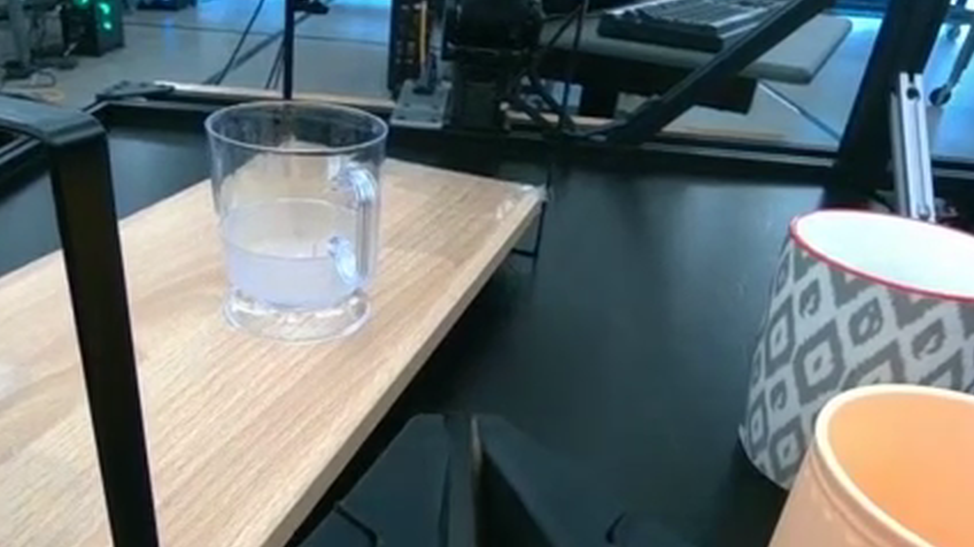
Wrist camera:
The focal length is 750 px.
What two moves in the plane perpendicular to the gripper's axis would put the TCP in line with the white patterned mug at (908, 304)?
right by 16.4 centimetres; down by 2.4 centimetres
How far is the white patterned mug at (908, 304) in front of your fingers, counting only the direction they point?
14.1 centimetres
